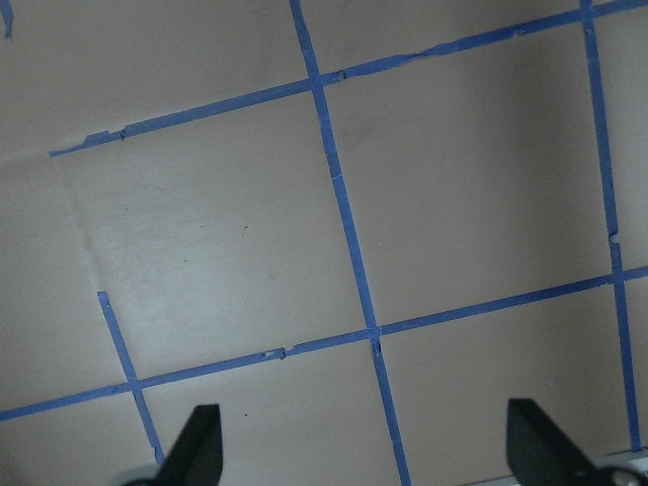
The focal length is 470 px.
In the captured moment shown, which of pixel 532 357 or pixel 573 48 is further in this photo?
pixel 532 357

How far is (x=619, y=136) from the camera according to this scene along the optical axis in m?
0.42

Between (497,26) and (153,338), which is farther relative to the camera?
(153,338)

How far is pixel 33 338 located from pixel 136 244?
14.8 cm

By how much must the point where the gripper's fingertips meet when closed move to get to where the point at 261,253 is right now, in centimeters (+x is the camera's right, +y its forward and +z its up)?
(-7.3, 28.9, 4.8)

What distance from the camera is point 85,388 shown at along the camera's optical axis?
481 millimetres

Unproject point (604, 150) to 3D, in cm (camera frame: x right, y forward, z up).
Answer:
(25.2, 42.5, 8.4)

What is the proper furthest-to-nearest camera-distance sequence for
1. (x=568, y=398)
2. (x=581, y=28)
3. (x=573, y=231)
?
1. (x=568, y=398)
2. (x=573, y=231)
3. (x=581, y=28)

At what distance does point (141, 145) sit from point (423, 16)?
27.4cm

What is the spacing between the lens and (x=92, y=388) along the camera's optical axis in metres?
0.48

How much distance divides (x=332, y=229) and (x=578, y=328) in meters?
0.26

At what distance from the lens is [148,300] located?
459 mm

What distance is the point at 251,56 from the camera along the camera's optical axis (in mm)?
411

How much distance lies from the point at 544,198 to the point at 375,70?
0.19 m

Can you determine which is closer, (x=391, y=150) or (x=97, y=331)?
(x=391, y=150)

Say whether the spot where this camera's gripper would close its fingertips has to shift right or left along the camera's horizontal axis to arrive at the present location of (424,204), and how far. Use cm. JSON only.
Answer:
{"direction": "right", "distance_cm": 8.0}

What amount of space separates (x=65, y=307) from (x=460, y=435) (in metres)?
0.42

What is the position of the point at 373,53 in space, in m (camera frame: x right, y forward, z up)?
(0.041, 0.409, 0.165)

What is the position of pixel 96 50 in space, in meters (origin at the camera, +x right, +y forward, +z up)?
(-0.201, 0.411, 0.169)

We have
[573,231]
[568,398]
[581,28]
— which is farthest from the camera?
[568,398]

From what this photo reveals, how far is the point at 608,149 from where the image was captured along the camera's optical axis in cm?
42.4

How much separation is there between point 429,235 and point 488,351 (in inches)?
5.27

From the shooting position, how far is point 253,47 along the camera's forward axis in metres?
0.41

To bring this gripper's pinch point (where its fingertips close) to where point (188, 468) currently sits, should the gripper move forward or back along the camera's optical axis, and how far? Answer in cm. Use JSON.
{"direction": "back", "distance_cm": 4.7}

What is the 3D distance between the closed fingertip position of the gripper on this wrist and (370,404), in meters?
0.34

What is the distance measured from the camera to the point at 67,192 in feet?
1.44

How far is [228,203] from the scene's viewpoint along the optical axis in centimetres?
43.9
